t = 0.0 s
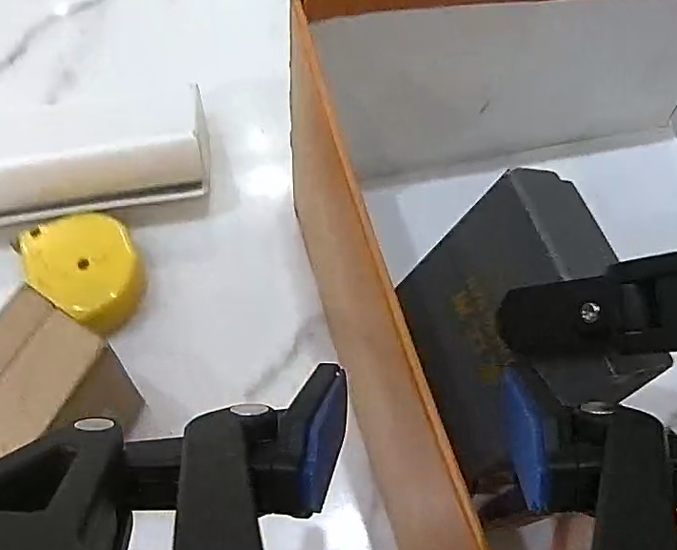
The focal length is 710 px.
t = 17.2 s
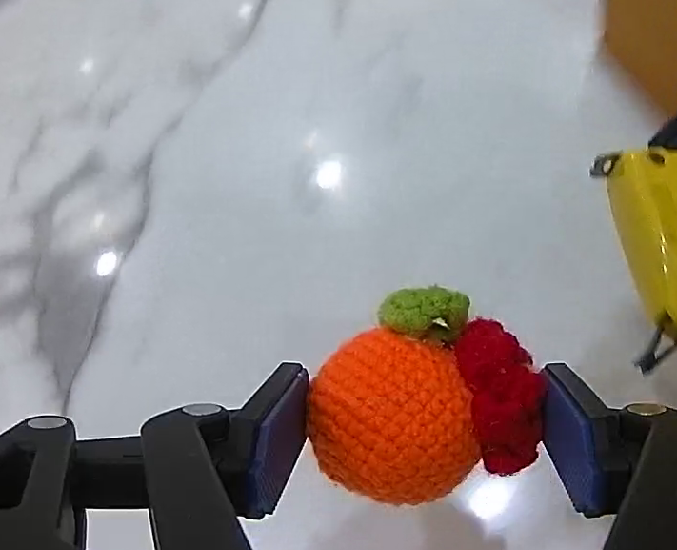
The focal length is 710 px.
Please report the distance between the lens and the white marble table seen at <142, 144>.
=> ~33.5cm.
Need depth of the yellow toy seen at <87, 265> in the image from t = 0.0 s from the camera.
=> ~25.9cm.
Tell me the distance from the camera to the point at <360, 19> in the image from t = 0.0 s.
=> ~22.8cm.
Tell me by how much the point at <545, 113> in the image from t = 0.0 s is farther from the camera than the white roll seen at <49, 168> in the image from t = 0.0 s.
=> ~3.9cm.
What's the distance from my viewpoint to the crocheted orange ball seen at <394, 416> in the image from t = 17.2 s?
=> ~13.2cm.
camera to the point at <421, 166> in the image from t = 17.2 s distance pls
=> ~30.7cm.
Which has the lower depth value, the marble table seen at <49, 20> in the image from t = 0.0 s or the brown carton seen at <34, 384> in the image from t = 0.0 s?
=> The brown carton.
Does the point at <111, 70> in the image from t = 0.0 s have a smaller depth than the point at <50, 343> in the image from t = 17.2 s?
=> Nope.
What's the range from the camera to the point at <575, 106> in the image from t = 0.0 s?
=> ~29.4cm.
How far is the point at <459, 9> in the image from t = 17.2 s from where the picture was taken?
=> ~35.8cm.
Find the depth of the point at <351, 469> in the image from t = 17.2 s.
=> ~13.5cm.
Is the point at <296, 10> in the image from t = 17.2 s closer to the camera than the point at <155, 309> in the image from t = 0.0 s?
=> Nope.
